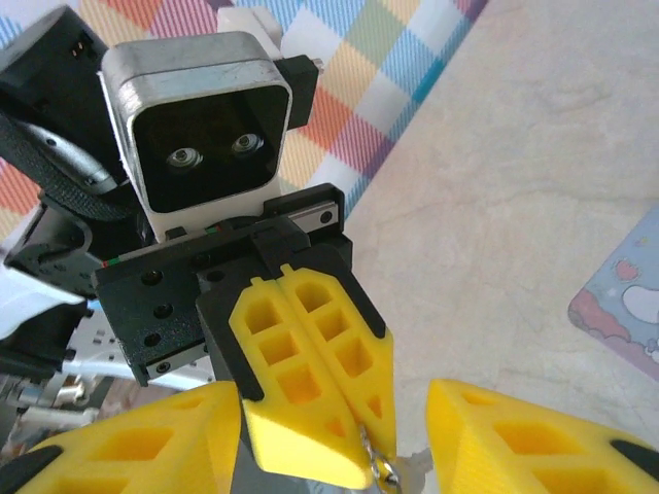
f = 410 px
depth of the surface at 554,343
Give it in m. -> 0.367
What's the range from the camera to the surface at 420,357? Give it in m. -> 0.484
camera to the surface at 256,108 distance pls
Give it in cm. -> 10.6
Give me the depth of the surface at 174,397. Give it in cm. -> 8.2
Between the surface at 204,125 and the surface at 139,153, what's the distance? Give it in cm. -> 1.7
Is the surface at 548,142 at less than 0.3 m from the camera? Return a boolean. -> false
